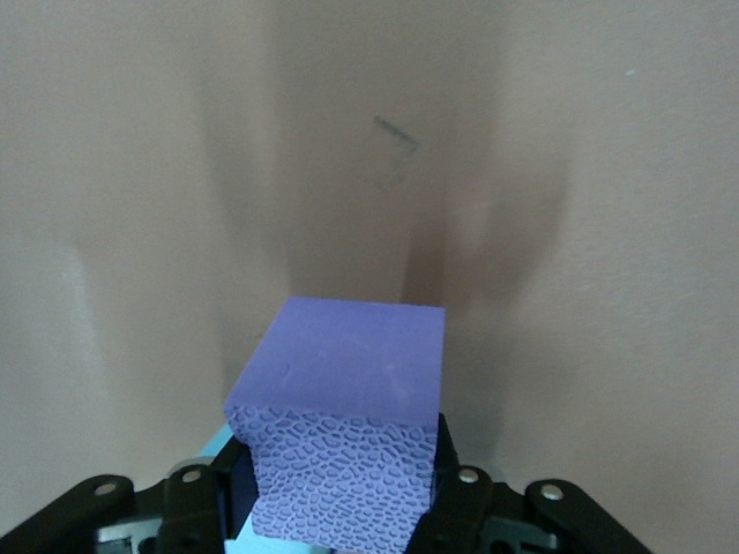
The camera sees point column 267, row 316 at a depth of 22 centimeters.
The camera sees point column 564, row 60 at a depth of 15 centimeters.
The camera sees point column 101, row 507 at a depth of 10 centimeters.
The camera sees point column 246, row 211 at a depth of 20 centimeters.
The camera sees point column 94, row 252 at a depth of 24 centimeters.
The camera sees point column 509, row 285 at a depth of 18 centimeters.
